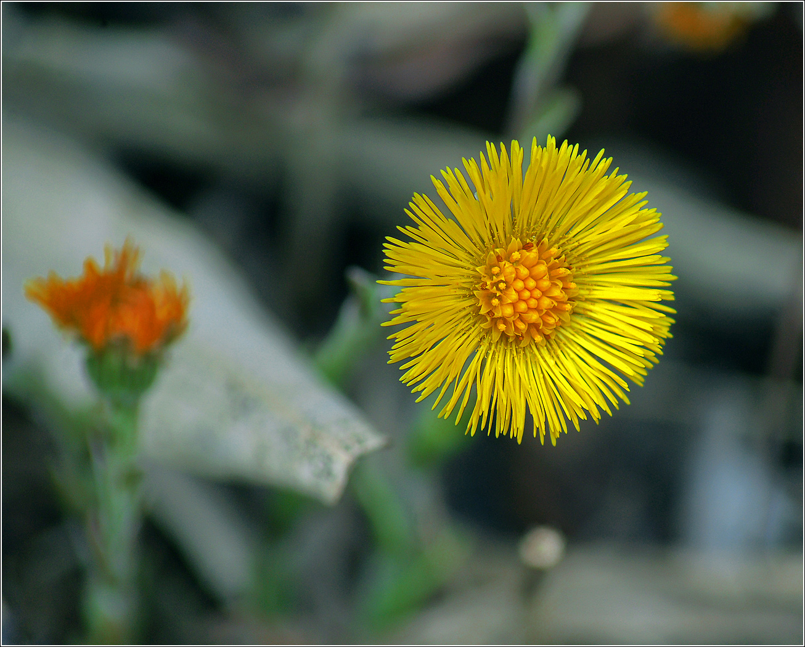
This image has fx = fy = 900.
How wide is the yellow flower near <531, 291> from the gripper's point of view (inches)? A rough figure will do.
I'd say 1 inch.
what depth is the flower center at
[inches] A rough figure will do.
Its depth is about 3 inches.
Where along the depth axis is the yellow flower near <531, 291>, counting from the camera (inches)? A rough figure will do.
Maybe 3 inches.
